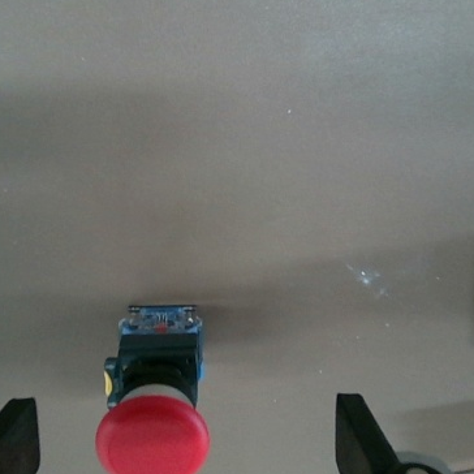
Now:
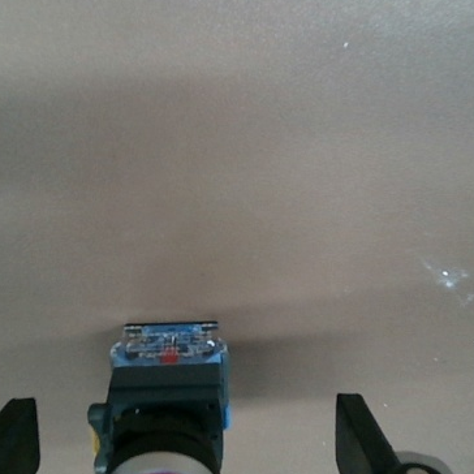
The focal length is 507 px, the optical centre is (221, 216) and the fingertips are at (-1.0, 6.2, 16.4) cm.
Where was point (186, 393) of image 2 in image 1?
[173, 351]
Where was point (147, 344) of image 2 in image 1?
[145, 320]
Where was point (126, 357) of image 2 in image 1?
[130, 328]
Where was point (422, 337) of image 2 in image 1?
[347, 320]
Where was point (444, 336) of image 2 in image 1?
[363, 320]
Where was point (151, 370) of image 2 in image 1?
[148, 337]
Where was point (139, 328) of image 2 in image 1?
[138, 309]
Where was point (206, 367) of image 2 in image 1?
[187, 336]
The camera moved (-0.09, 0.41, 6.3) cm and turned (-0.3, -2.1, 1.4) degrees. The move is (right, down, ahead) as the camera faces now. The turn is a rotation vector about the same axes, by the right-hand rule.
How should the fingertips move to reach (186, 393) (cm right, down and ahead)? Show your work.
Same point in image 1: (173, 351)
Lens distortion: small
Corrected for the turn = (173, 351) rotated by (0.3, 2.1, -1.4) degrees = (195, 349)
Parallax in y = 349 - 393 = -44 px
Pixels from centre = 349 - 216 = 133 px
Depth = (focal length * move down - pixels from centre * move ahead) / parallax = (507 * 0.41 - 133 * 6.3) / (-44) = (207.87 - 837.9) / (-44) = -630.03 / (-44) = 14.3 cm
Right of the camera = (x - centre x) * depth / focal length = (186 - 221) * 14.3 / 507 = -1.0 cm
Down from the camera = (y - centre y) * depth / focal length = (393 - 216) * 14.3 / 507 = 5.0 cm
Offset = (right, down, depth) - fingertips = (-1.0, 5.0, 14.3) - (-1.0, 6.2, 16.4) = (0.0, -1.2, -2.1) cm
Would the fingertips close on that exact spot? maybe
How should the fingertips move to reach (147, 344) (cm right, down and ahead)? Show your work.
Same point in image 1: (145, 320)
Lens distortion: small
Corrected for the turn = (145, 320) rotated by (0.3, 2.1, -1.4) degrees = (166, 318)
Parallax in y = 318 - 344 = -26 px
Pixels from centre = 318 - 216 = 102 px
Depth = (focal length * move down - pixels from centre * move ahead) / parallax = (507 * 0.41 - 102 * 6.3) / (-26) = (207.87 - 642.6) / (-26) = -434.73 / (-26) = 16.7 cm
Right of the camera = (x - centre x) * depth / focal length = (147 - 221) * 16.7 / 507 = -2.4 cm
Down from the camera = (y - centre y) * depth / focal length = (344 - 216) * 16.7 / 507 = 4.2 cm
Offset = (right, down, depth) - fingertips = (-2.4, 4.2, 16.7) - (-1.0, 6.2, 16.4) = (-1.4, -2.0, 0.3) cm
Would the fingertips close on that exact spot? no
